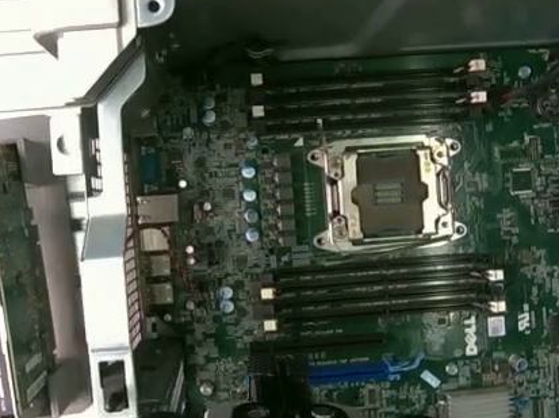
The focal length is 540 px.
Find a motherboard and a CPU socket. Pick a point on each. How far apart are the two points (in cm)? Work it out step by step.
Motherboard: at (370, 223), depth: about 35.3 cm
CPU socket: at (386, 183), depth: about 35.3 cm
Offset in the image plane: about 2.9 cm
Depth offset = 35.3 - 35.3 = 0.0 cm
Total distance = sqrt(offset in the image plane^2 + depth offset^2) = sqrt(2.9^2 + 0.0^2) = 2.9 cm
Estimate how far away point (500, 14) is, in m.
0.295
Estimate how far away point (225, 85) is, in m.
0.354
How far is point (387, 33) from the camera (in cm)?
31.3
